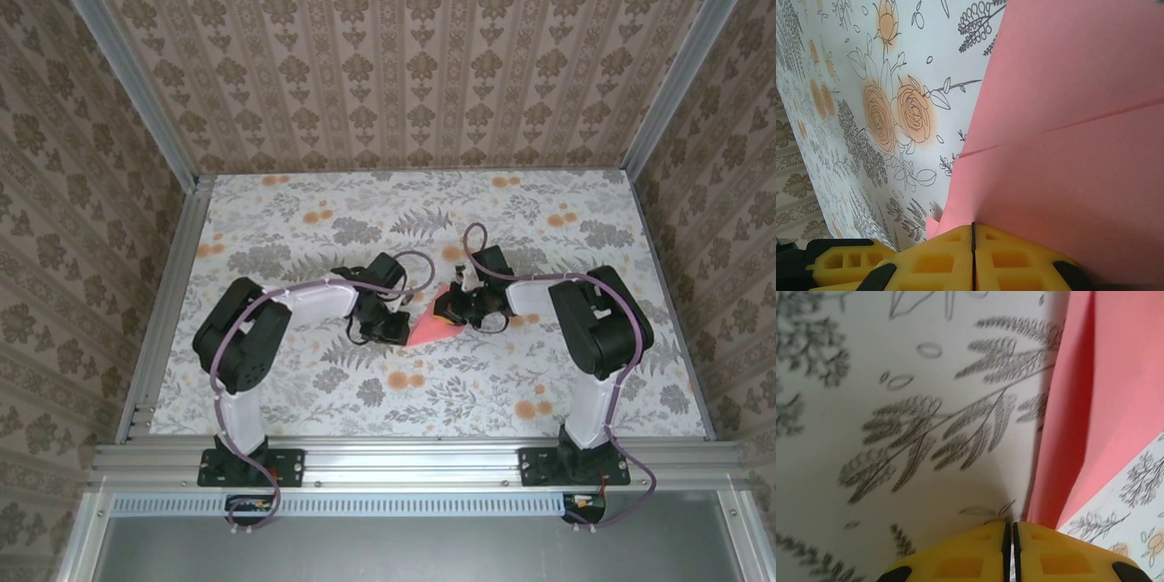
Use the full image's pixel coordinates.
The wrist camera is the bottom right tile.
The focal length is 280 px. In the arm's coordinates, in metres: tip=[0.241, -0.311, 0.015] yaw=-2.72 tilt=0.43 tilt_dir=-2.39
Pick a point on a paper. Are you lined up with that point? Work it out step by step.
Paper: at (1134, 365)
Where the gripper would land: (1010, 531)
Gap right in the picture ≈ 0.043 m
Gap up in the picture ≈ 0.053 m
Picture right, in the arm's axes = (cos(yaw), sin(yaw)) = (cos(-2.72), sin(-2.72)) = (-0.912, -0.409)
Picture up, in the arm's axes = (-sin(yaw), cos(yaw)) = (0.409, -0.912)
Move = gap right × picture right + gap up × picture up = 0.043 × (-0.912, -0.409) + 0.053 × (0.409, -0.912) = (-0.018, -0.066) m
New position = tip + move = (0.241, -0.311) + (-0.018, -0.066) = (0.223, -0.377) m
Distance to move = √((-0.018)² + (-0.066)²) = 0.068 m
Lined up (within 0.02 m)? 0.068 ≥ 0.02, so no
